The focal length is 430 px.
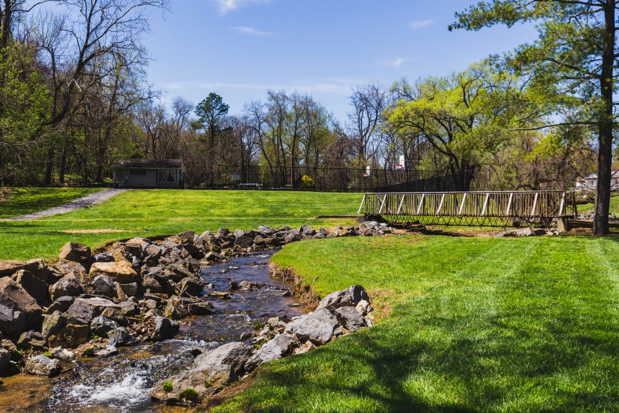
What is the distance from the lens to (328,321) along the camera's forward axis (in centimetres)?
652

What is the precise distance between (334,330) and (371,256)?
576 centimetres

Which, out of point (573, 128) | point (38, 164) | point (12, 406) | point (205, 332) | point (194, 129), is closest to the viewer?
point (12, 406)

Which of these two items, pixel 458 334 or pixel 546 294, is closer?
pixel 458 334

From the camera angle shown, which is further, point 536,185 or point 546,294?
point 536,185

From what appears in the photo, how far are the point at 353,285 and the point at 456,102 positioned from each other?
96.0 feet

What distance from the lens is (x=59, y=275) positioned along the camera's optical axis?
8.98m

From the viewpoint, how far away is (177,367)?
6238mm

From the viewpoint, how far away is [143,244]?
45.5ft

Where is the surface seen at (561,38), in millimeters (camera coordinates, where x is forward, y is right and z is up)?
(15125, 8892, 5914)

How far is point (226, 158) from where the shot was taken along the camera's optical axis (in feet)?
205

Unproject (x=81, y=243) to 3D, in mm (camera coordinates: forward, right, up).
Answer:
(13219, -7028, -1125)

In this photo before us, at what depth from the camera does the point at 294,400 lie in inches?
158

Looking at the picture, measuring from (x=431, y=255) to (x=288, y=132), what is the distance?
2047 inches

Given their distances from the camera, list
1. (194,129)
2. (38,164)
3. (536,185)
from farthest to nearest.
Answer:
(194,129), (38,164), (536,185)

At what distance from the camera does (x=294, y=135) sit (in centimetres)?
5784

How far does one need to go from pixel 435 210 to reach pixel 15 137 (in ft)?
73.4

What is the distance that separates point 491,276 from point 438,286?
4.26 ft

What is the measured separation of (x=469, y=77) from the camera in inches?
1312

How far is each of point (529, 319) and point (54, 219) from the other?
79.7 feet

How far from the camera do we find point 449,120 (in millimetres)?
33719

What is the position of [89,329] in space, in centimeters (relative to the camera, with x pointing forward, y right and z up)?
(725, -372, -208)

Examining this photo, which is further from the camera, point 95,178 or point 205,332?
point 95,178
